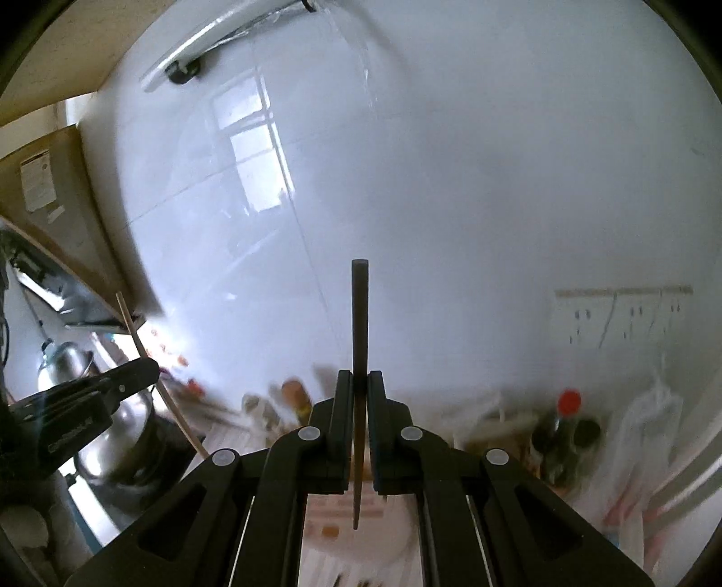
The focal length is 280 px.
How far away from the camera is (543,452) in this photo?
0.973ft

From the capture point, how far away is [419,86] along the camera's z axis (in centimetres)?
17.1

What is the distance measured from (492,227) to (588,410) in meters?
0.350

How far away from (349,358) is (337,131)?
27.0cm

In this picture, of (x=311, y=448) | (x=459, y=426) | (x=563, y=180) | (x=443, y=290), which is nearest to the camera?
(x=311, y=448)

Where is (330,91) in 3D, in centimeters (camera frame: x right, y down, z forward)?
(-2.7, -20.2, 18.8)

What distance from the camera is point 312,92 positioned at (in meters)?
0.190

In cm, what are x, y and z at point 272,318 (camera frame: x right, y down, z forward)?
(-11.7, 0.4, 35.2)

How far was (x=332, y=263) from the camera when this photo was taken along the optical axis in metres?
0.290

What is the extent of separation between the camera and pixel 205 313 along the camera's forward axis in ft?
1.246

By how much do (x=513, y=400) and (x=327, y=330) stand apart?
0.279m

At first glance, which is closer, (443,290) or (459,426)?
(443,290)

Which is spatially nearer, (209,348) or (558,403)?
(558,403)

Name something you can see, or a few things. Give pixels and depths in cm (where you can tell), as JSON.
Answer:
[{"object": "holder", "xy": [361, 524]}, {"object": "bottles", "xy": [564, 428], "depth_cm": 28.6}, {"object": "dark chopstick", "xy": [358, 316]}]

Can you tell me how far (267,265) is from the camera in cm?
30.8

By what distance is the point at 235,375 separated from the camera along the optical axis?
44.9 centimetres

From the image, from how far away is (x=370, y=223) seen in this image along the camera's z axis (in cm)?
25.7

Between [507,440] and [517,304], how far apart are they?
22.1 centimetres
